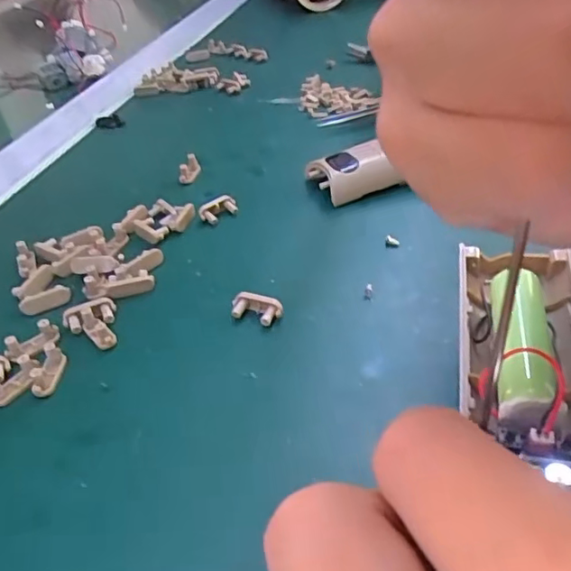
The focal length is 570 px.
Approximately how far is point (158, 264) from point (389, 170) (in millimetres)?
117

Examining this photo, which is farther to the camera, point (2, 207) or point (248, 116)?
point (248, 116)

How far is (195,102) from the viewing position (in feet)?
1.287

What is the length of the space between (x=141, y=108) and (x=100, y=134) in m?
0.045

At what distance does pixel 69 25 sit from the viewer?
46.4 centimetres

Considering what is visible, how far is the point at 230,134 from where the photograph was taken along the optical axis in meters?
0.345

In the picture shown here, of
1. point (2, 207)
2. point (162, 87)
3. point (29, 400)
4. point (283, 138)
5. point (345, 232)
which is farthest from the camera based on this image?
point (162, 87)

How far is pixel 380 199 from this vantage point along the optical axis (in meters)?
0.273

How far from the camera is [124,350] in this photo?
0.207 meters

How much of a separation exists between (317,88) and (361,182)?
137 millimetres

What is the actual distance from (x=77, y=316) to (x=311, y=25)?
0.436 metres

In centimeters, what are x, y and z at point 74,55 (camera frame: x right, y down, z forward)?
(-16.8, -18.3, 46.0)

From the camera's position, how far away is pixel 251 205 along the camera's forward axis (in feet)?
0.917

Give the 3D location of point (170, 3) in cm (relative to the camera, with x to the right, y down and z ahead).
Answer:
(-18.2, -44.6, 91.0)

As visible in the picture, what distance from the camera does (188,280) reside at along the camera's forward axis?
0.236 m

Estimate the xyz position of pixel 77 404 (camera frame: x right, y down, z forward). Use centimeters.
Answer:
(-6.9, 4.0, 18.9)

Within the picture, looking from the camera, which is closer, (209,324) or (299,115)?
(209,324)

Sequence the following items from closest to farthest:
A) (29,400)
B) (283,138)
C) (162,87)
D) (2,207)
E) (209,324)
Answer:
(29,400) → (209,324) → (2,207) → (283,138) → (162,87)

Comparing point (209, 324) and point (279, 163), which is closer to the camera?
point (209, 324)

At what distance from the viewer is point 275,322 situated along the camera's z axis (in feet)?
0.691

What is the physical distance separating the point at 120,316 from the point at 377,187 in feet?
0.441

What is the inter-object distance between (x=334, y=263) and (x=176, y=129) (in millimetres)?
176

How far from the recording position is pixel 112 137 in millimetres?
361
